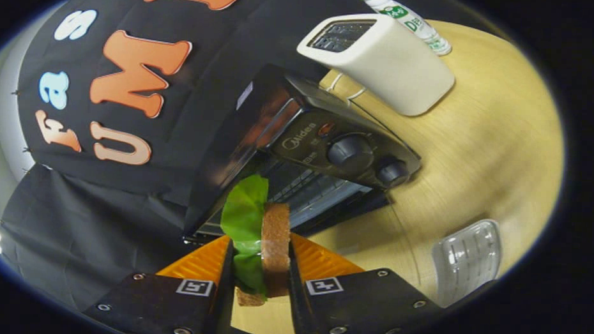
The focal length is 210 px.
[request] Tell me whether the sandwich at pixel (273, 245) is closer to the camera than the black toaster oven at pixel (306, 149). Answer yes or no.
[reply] yes
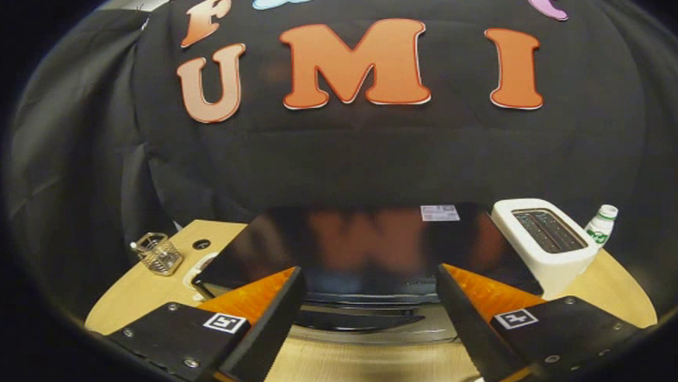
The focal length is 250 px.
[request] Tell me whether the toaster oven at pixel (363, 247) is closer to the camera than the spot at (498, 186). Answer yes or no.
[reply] yes
